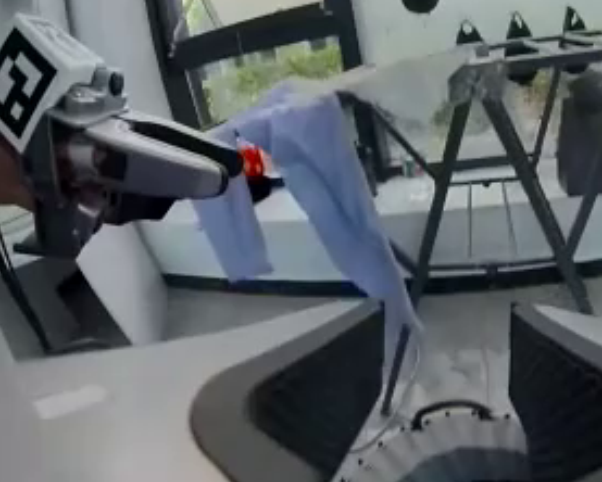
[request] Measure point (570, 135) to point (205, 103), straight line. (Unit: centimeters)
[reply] 163.2 cm
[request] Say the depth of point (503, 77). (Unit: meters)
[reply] 0.320 m
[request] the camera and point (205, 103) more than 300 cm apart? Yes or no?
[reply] no
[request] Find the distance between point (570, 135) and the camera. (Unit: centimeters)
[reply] 74.4 cm
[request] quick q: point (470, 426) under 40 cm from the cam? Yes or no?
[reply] no
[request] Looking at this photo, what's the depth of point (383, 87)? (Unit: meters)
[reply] 0.381 m
